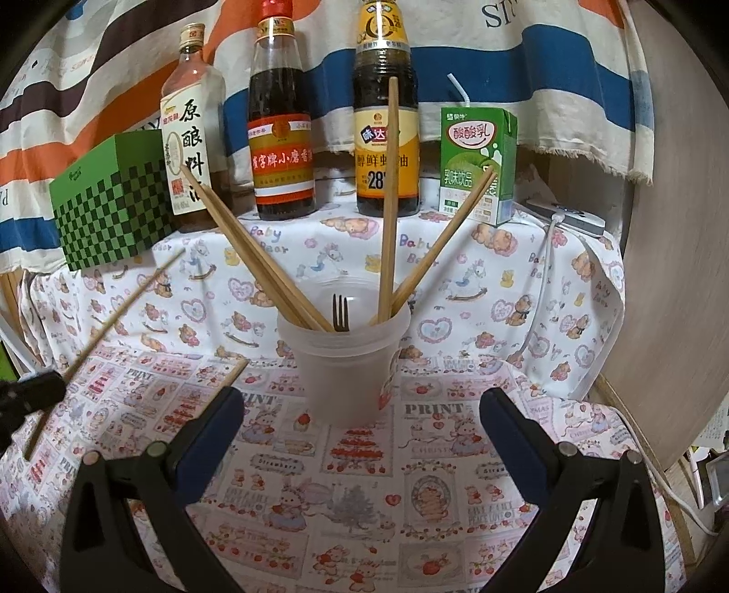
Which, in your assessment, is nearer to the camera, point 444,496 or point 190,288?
point 444,496

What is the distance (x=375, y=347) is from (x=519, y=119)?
26.2 centimetres

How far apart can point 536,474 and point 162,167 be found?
0.385 meters

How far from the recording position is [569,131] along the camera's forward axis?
134mm

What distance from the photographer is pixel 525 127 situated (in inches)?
7.73

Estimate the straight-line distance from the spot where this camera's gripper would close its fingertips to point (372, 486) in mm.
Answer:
100

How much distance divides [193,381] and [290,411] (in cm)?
12.7

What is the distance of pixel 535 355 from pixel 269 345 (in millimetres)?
301

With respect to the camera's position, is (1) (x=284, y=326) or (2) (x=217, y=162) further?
(2) (x=217, y=162)

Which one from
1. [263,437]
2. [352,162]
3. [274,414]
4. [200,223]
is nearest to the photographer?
[263,437]

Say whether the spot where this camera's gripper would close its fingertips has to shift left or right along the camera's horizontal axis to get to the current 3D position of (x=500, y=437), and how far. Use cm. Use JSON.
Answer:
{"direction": "right", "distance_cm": 4.7}

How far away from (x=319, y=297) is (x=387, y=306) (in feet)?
0.296

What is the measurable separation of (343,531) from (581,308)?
0.331 metres

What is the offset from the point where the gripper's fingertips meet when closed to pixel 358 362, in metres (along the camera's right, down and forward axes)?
(-0.004, -0.002, 0.045)

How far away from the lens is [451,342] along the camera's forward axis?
285mm

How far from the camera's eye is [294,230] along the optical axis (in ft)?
0.752

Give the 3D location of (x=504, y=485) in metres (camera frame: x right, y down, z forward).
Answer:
(0.105, 0.131, 0.156)

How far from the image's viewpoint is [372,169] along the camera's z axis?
0.217 metres

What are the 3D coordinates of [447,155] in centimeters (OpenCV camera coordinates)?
(7.9, -14.1, 22.3)

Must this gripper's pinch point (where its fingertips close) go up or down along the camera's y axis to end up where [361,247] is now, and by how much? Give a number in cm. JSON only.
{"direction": "up", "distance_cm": 8.8}

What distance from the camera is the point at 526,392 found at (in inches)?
8.83

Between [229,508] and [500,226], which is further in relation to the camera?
[500,226]

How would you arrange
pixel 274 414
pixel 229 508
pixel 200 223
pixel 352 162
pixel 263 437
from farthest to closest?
1. pixel 352 162
2. pixel 200 223
3. pixel 274 414
4. pixel 263 437
5. pixel 229 508

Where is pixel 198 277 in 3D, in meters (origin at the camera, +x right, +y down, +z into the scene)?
(-0.170, -0.031, 0.251)

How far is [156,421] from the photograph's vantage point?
0.207 metres

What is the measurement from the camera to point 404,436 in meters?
0.209

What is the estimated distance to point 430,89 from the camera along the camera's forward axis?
213mm
